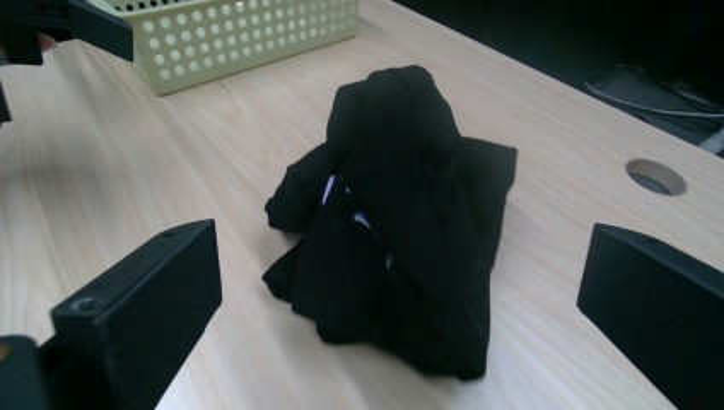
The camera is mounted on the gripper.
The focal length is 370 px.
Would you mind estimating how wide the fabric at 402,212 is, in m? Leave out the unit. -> 0.146
